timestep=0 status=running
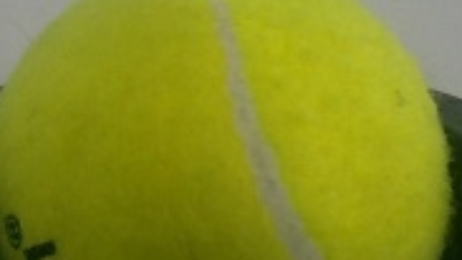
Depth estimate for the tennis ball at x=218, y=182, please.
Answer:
Roughly 6.0 centimeters
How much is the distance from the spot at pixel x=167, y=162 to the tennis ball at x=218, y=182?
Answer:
Roughly 0.6 centimeters
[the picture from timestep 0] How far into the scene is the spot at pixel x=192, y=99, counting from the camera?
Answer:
Roughly 6.2 centimeters
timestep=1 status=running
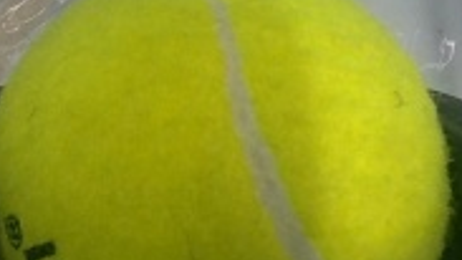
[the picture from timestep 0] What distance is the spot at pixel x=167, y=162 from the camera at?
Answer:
Roughly 6.0 centimeters
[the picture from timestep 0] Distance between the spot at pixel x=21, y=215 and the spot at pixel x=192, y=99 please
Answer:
Roughly 2.7 centimeters
